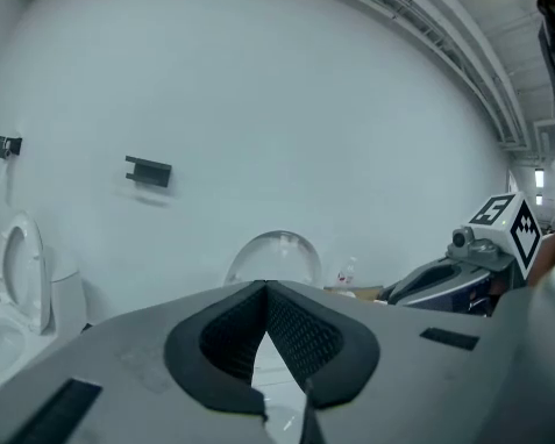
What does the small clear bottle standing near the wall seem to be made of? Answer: It seems to be made of clear plastic.
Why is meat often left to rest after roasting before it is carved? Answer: Resting helps the meat hold on to its juices when it is cut.
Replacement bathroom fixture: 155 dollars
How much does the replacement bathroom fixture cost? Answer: The replacement bathroom fixture costs 155 dollars.
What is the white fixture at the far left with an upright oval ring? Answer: It is a toilet with its seat raised.
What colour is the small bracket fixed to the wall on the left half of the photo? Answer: Dark grey or black
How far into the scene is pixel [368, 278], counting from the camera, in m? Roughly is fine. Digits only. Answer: 1.02
